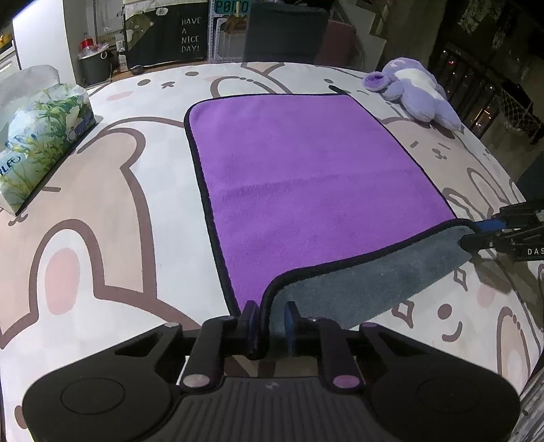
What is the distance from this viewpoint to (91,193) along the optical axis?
0.21 metres

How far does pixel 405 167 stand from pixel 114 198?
0.35 metres

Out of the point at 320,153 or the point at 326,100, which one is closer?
the point at 320,153

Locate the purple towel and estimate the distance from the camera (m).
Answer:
(316, 190), 0.241 m

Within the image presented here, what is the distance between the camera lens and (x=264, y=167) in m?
0.25

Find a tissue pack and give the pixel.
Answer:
(37, 143)

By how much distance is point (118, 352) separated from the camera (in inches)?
2.77

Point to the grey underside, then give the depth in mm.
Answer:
(367, 282), 181 mm

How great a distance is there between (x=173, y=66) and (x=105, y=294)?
199.5 cm

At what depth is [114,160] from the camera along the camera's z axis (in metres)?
0.23

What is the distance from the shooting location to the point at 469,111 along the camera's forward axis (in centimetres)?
176.9

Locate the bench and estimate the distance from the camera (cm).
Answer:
[112,211], 20.2 cm

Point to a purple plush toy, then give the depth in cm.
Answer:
[418,95], 36.1 cm

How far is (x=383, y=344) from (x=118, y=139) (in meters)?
0.33

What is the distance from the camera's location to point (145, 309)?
0.17 m

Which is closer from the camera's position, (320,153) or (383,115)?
(320,153)

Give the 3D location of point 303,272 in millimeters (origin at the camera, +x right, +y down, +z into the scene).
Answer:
(21, 16, 166)

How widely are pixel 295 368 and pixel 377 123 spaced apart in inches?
14.56

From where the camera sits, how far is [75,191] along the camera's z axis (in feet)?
0.68

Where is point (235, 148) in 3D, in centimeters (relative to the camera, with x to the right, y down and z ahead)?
(-3.8, -10.7, 25.6)

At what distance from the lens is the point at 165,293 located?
17.5cm

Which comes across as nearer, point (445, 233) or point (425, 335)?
point (425, 335)
